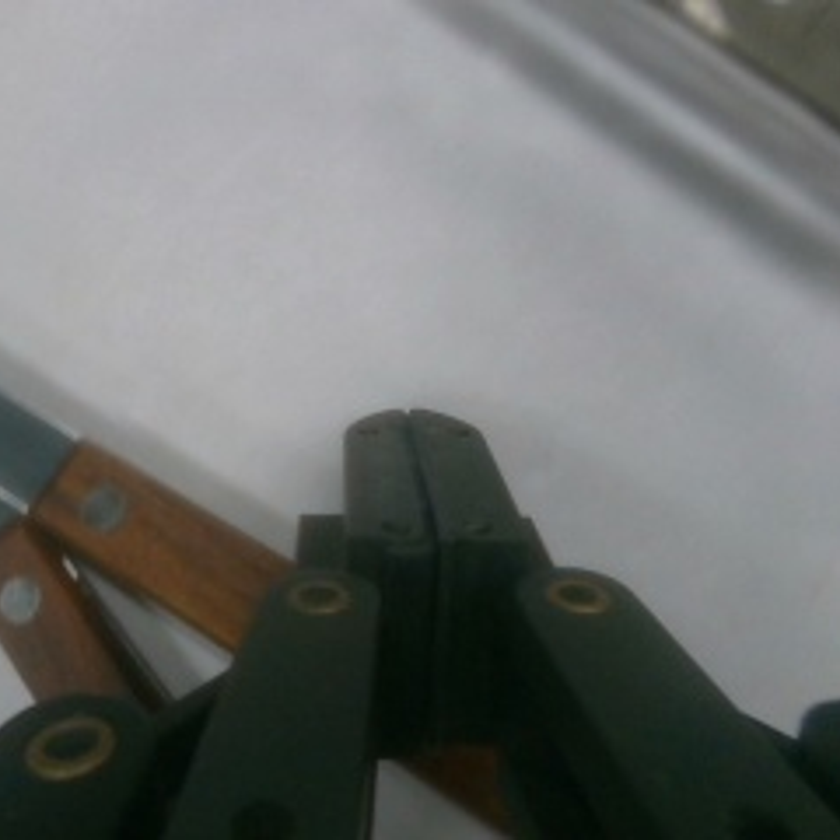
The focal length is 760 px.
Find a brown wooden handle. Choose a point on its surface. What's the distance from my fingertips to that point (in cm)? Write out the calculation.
Where the fingertips would meet: pixel (399, 465), depth ≈ 11.2 cm
Brown wooden handle: pixel (47, 621), depth ≈ 8.7 cm
Ahead = object depth - fingertip depth = 8.7 - 11.2 = -2.5 cm
Right of the fingertips ≈ -4.2 cm
Down from the fingertips ≈ 1.6 cm
Straight-line distance = √(ahead² + right² + down²) = √((-2.5)² + (-4.2)² + 1.6²) = 5.1 cm
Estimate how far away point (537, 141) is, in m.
0.124
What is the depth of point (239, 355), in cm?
11.9
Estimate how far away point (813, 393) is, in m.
0.114
